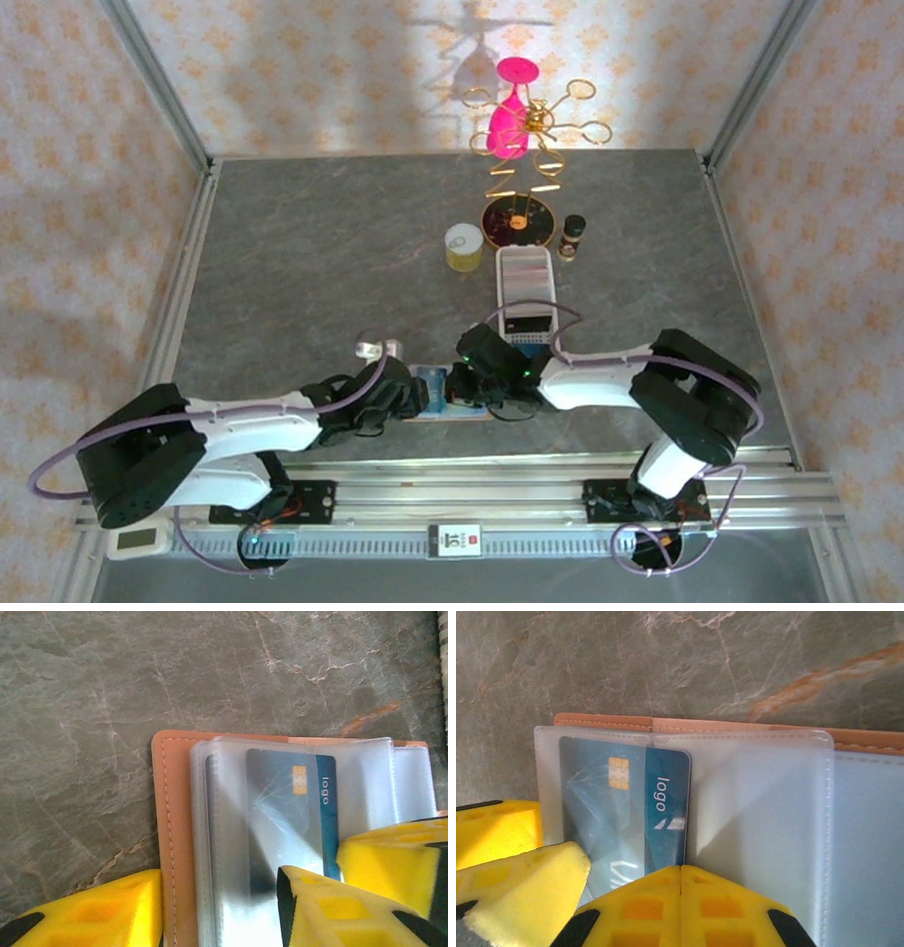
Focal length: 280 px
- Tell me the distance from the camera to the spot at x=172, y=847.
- 3.6 in
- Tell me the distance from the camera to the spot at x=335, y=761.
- 4.6 in
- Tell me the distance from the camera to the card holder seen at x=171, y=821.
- 3.6 in
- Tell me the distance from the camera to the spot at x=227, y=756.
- 3.6 in
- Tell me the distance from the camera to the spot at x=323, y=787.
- 4.4 in
